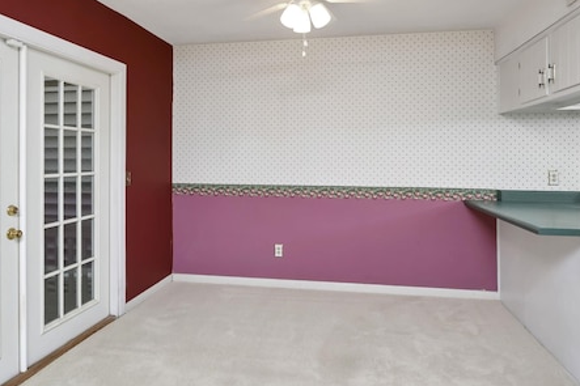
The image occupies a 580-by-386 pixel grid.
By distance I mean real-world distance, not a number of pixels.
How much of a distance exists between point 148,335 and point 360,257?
203 centimetres

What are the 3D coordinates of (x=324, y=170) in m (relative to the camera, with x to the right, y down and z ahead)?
(0.32, -0.22, 4.19)

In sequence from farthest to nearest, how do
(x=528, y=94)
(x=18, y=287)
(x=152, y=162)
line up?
1. (x=152, y=162)
2. (x=528, y=94)
3. (x=18, y=287)

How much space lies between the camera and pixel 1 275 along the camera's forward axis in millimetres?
2359

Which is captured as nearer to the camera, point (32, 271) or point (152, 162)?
point (32, 271)

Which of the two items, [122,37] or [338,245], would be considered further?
[338,245]

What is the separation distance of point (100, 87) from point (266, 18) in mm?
1424

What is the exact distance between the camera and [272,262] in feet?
14.2

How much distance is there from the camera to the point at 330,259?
4.23 m

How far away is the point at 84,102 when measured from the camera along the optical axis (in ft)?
9.90

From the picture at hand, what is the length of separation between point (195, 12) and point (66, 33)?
3.32 ft

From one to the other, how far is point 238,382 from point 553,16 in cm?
294

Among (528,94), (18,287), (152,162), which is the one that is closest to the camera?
(18,287)

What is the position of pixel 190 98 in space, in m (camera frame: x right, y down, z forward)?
(-1.02, -0.96, 4.33)

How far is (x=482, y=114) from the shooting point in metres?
3.94

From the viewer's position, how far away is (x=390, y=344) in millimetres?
3036

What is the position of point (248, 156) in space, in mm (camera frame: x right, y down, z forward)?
(-421, -369, 4291)

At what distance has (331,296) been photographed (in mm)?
4062

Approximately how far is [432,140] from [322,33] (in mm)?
1402

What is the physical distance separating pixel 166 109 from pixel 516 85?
3.11 metres

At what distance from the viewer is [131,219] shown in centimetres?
363

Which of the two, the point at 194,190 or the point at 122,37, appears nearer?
the point at 122,37

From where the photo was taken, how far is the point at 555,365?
2765 millimetres
